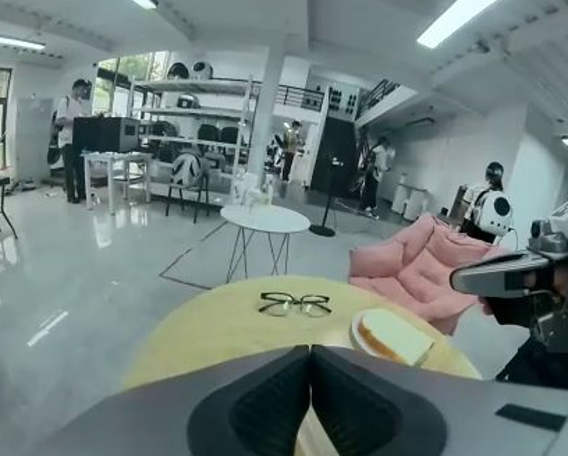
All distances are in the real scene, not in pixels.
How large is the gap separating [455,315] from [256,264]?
165.9 cm

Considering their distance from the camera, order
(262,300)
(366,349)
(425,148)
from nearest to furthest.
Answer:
(366,349), (262,300), (425,148)

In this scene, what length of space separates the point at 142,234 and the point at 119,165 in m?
2.23

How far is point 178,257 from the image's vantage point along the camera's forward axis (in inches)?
73.32

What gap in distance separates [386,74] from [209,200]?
3.48 metres

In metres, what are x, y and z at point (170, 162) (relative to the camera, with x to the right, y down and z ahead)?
(-1.773, -1.026, 3.076)

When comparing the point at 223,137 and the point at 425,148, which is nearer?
the point at 223,137

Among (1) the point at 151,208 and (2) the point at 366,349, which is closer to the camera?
(2) the point at 366,349

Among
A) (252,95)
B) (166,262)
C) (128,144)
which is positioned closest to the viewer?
(166,262)

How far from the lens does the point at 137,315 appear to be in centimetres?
114.7

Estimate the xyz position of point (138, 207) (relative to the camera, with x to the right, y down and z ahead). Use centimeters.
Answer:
(-218.8, -33.3, 289.0)

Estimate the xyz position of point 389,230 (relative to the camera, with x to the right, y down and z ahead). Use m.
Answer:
(1.929, 0.037, 3.581)

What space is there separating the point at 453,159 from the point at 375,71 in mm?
2284

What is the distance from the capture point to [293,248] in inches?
100.86

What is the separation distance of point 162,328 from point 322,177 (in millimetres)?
4983

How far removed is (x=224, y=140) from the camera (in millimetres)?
2975

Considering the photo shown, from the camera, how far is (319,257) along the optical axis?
8.099 feet

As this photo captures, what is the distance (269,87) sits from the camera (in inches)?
117.46

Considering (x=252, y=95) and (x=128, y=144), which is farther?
(x=252, y=95)

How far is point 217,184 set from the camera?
11.005 ft

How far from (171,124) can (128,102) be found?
0.98 meters

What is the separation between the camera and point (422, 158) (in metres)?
4.26

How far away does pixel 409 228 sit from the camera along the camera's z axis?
4.324 feet
